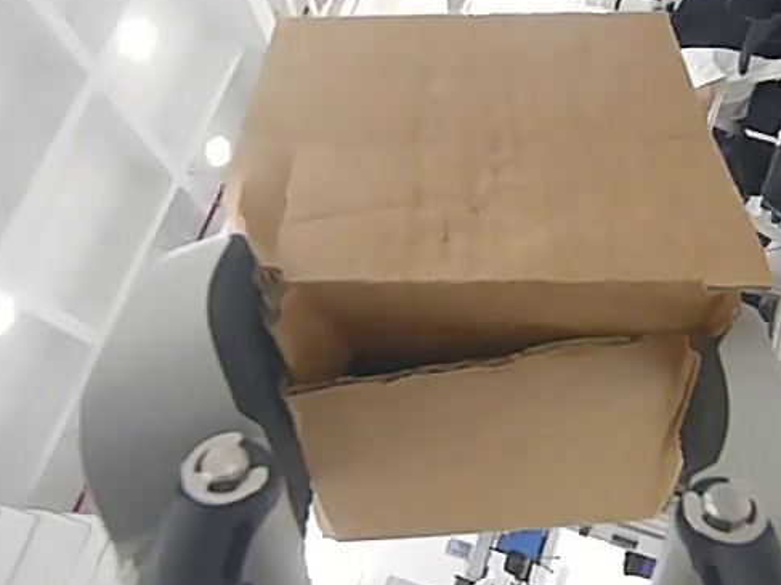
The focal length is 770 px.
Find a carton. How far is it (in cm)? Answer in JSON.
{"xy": [497, 229], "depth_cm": 11.1}
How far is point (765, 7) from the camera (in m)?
4.14
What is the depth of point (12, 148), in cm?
651.8
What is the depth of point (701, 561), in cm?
8.4
